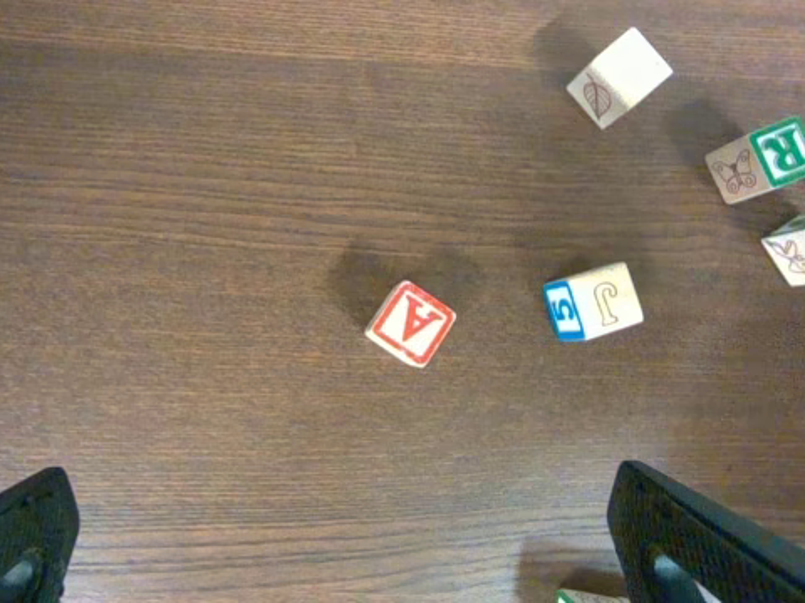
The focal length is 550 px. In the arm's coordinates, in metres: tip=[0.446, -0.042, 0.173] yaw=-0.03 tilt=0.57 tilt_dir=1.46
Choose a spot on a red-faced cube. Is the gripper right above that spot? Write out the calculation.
Red-faced cube: pixel (415, 319)
Where the gripper would land: (326, 410)
Error right in the image: about 0.040 m
Error up in the image: about 0.044 m
Image right, in the arm's axes = (cos(yaw), sin(yaw)) = (cos(-0.03), sin(-0.03)) = (1.000, -0.030)
Image up, in the arm's axes = (-sin(yaw), cos(yaw)) = (0.030, 1.000)
Move = error right * image right + error up * image up = 0.040 * (1.000, -0.030) + 0.044 * (0.030, 1.000) = (0.041, 0.043) m
New position = tip + move = (0.446, -0.042) + (0.041, 0.043) = (0.487, 0.001) m
Distance to move = sqrt(0.041^2 + 0.043^2) = 0.059 m
Lined up (within 0.02 m)? 0.059 >= 0.02, so no
